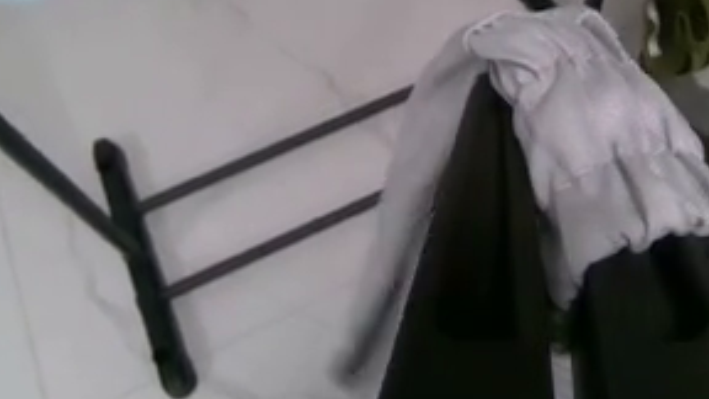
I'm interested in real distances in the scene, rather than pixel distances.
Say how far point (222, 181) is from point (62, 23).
43 centimeters

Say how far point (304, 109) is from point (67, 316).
44 centimeters

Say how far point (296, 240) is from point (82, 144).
38 centimeters

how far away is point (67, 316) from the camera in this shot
118 centimeters

